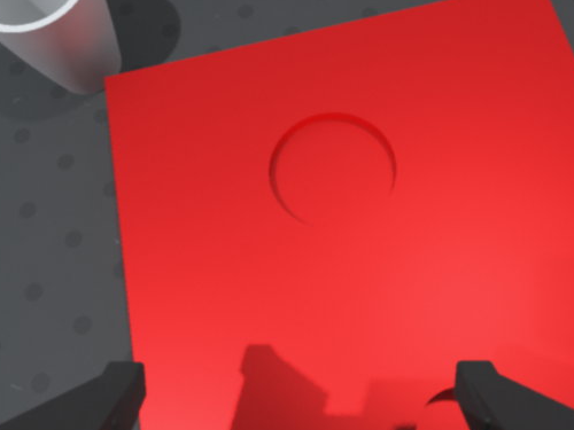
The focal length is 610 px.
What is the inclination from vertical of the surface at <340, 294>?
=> 90 deg
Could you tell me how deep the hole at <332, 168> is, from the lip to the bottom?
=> 0.5 centimeters
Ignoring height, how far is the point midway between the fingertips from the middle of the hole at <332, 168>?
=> 7.6 centimeters
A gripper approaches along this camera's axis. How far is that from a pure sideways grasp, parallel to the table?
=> 69 deg
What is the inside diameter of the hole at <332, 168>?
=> 4.5 centimeters
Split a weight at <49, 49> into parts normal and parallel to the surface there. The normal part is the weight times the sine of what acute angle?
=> 7 deg
